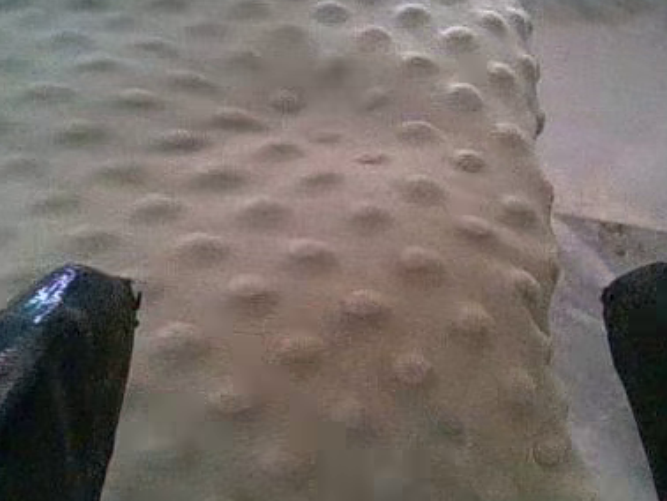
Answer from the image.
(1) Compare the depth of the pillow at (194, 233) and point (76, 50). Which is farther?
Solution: point (76, 50)
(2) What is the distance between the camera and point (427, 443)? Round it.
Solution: approx. 0.16 meters
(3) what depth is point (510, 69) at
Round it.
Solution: approx. 0.23 meters
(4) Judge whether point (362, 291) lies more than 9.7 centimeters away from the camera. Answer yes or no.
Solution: yes
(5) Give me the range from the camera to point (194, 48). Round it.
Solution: approx. 0.22 meters
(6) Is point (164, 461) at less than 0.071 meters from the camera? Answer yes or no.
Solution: no
